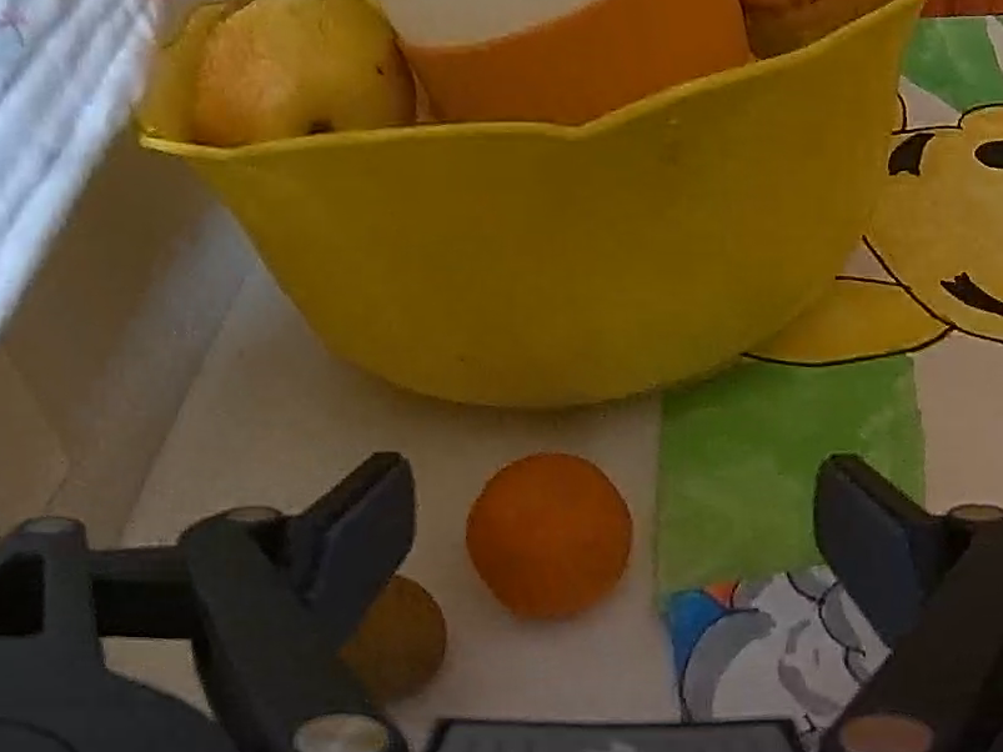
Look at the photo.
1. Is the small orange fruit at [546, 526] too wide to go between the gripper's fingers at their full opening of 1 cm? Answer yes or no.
yes
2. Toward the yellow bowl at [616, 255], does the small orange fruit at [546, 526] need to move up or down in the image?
up
